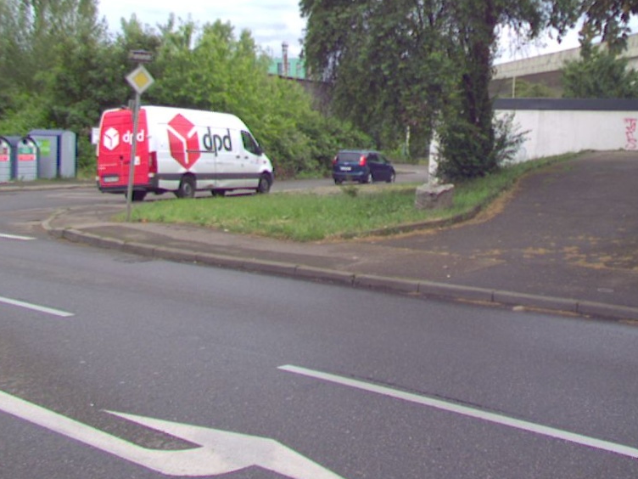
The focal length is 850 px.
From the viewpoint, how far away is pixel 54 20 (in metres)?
46.3

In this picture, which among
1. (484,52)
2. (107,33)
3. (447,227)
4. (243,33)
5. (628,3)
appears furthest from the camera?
(243,33)

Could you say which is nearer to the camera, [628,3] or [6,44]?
[628,3]

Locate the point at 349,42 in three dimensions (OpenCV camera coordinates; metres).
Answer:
(0.65, -4.01, 17.42)

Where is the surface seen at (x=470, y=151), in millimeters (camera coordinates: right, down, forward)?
(3364, -1869, 18408)

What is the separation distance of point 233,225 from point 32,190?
1689cm

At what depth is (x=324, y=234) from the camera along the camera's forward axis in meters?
13.3

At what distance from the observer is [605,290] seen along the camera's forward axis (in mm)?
8776

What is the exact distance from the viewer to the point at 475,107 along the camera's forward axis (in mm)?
18463

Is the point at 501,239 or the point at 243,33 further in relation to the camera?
the point at 243,33

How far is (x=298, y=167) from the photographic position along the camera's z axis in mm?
46115

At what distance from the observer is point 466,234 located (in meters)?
12.9

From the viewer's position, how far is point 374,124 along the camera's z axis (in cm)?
1693

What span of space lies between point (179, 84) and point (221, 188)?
16309mm

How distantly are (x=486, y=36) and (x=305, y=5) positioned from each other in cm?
441

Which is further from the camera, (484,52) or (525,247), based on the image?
(484,52)

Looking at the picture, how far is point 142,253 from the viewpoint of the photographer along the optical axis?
1319 cm

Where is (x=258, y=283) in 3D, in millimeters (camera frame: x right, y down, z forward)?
(-724, 509, 10607)

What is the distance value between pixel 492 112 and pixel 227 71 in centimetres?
2457

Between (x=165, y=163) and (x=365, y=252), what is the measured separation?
41.6ft

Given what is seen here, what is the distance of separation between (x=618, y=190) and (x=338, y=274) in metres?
6.93

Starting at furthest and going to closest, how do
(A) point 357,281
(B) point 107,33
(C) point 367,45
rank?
(B) point 107,33, (C) point 367,45, (A) point 357,281

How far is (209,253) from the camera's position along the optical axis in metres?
12.5
